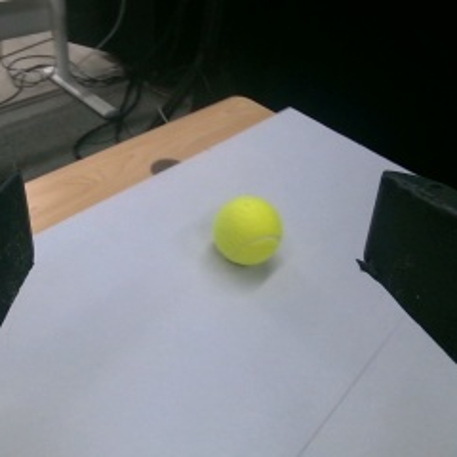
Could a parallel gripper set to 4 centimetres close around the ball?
No.
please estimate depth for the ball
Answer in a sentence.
The ball appears at a camera distance of 37.4 centimetres.
